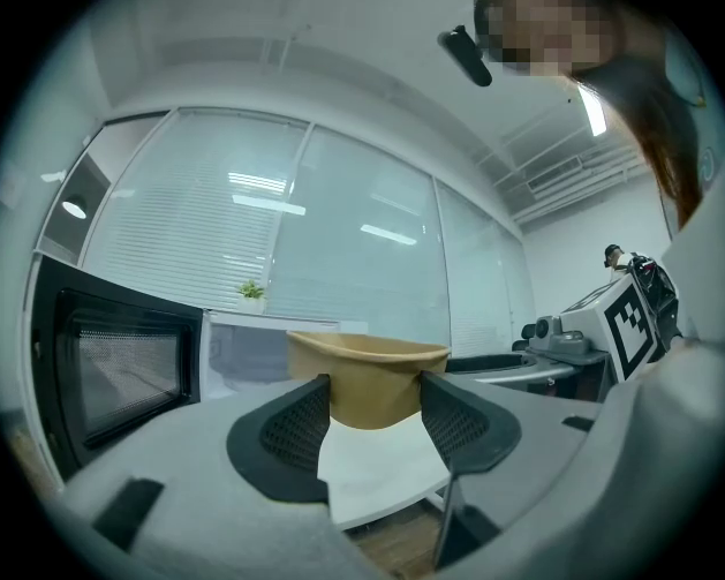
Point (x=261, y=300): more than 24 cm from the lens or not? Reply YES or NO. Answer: YES
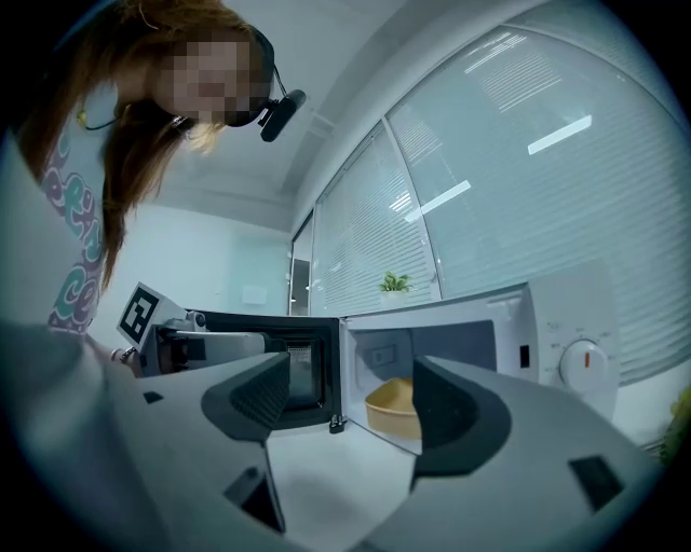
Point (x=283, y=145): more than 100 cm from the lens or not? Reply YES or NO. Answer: YES
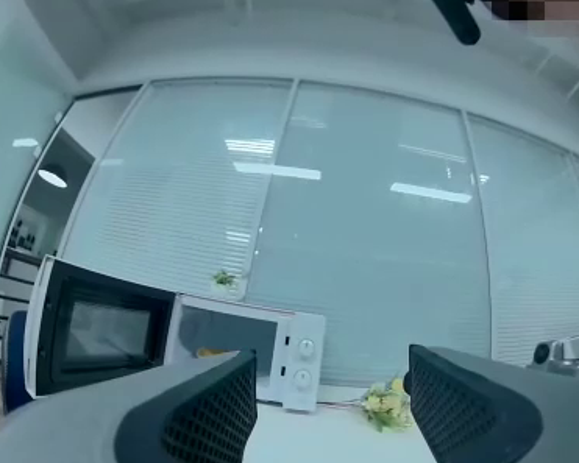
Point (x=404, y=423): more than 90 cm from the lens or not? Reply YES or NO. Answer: NO
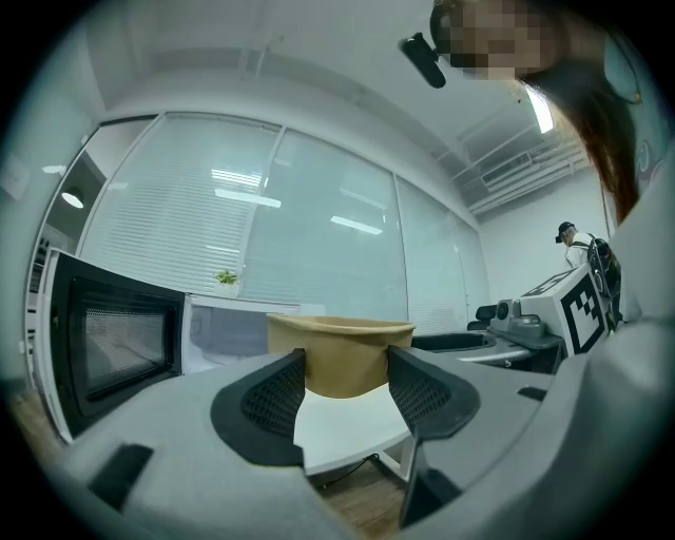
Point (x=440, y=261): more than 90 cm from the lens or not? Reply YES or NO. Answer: YES
